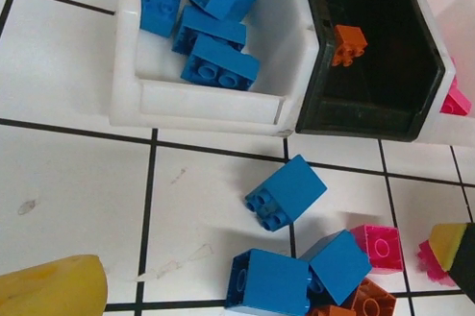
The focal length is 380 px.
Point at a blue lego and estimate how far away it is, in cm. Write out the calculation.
Position in the image: (292, 188)
Edge pixels: (259, 217), (314, 172)
Size in pixels = √((314 − 259)² + (217 − 172)²) = 71 px
Physical size ≈ 4.9 cm
Distance = focal length × physical size ÷ size in pixels = 380 × 4.9 ÷ 71 = 26.2 cm
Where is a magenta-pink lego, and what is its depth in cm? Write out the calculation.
Position in the image: (378, 239)
Edge pixels: (373, 225), (381, 272)
Size in pixels = √((381 − 373)² + (272 − 225)²) = 48 px
Physical size ≈ 3.3 cm
Distance = focal length × physical size ÷ size in pixels = 380 × 3.3 ÷ 48 = 26.1 cm
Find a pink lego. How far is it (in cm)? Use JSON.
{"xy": [425, 262], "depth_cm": 31.2}
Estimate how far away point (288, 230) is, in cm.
27.1
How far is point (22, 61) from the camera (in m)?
0.235
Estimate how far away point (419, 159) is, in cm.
36.9
